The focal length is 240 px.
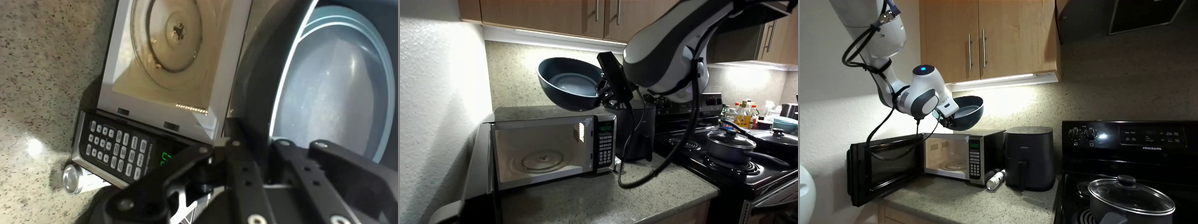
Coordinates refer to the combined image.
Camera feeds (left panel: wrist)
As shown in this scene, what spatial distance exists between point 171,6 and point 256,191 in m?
0.49

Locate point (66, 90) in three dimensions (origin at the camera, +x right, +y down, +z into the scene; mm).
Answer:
(-223, -36, 397)

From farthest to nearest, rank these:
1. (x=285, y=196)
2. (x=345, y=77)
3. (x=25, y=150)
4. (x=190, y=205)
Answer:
1. (x=25, y=150)
2. (x=345, y=77)
3. (x=190, y=205)
4. (x=285, y=196)

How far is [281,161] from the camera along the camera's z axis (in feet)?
0.36

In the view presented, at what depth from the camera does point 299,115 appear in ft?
0.68

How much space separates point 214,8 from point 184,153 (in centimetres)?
55.2

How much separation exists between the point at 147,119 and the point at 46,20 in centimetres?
21.1

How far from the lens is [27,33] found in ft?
1.10

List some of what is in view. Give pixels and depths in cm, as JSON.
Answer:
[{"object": "bowl", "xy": [333, 91], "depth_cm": 22.1}]

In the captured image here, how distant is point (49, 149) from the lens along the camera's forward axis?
15.50 inches

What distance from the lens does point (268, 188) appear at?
0.10m

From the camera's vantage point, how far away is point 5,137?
340mm

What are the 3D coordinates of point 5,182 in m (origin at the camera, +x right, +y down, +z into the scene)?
(-0.287, 0.104, 0.351)

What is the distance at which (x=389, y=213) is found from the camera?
0.301ft

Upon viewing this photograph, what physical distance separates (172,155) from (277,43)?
191mm

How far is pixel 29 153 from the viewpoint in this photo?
370 mm

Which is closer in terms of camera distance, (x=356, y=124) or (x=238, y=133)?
(x=238, y=133)

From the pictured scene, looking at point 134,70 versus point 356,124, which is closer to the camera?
point 356,124
